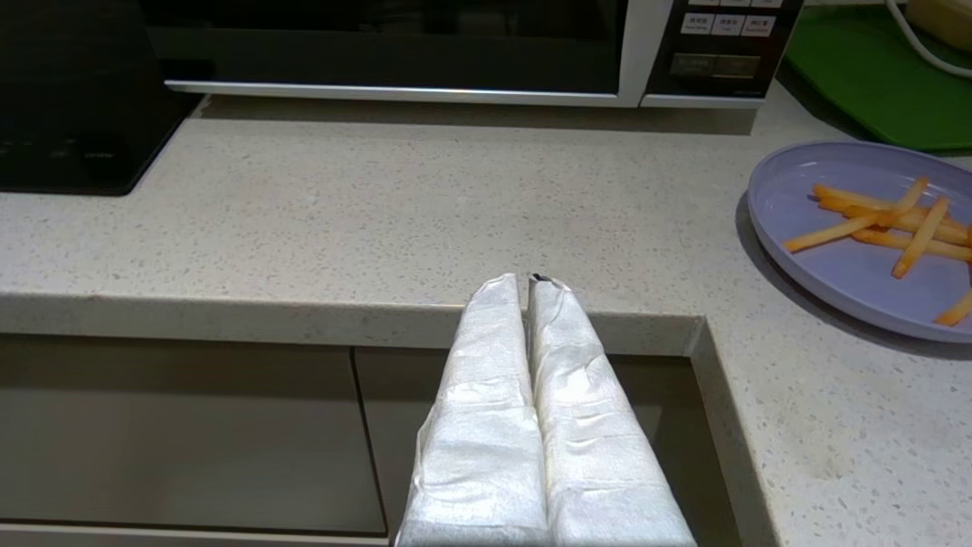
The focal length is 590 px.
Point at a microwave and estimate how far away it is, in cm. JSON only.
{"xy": [566, 52], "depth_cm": 44.3}
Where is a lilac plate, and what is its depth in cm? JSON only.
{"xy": [839, 270], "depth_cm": 35.8}
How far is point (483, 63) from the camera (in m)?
0.452
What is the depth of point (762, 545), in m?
0.262
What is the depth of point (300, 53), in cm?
45.1
